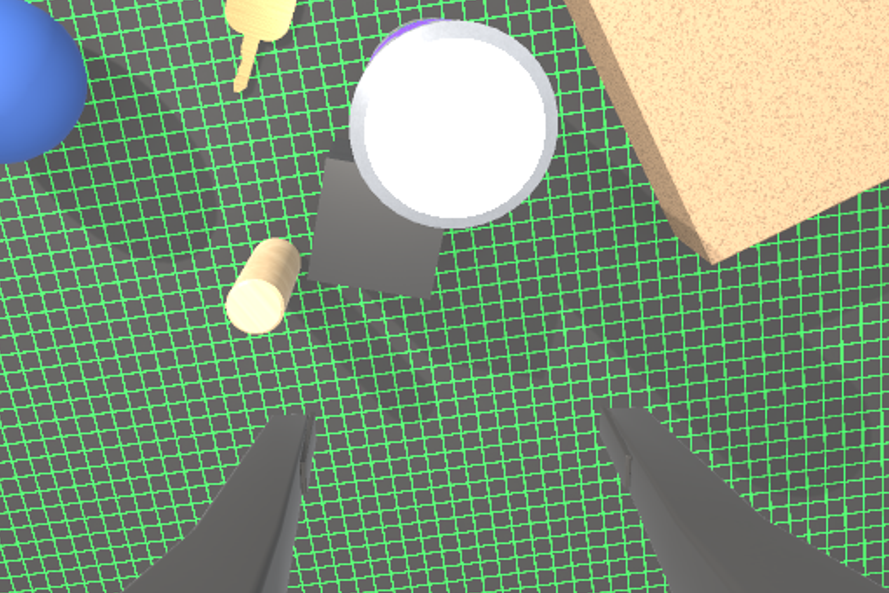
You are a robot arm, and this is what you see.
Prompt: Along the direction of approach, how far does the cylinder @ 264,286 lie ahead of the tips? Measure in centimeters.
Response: 14.0 centimeters

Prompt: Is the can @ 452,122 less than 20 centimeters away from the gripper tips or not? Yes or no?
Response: yes

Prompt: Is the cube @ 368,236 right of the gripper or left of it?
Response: left

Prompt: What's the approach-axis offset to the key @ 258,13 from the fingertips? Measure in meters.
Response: 0.196 meters

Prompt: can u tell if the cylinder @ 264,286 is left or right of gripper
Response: left

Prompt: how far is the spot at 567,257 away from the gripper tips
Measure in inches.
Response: 8.2 inches

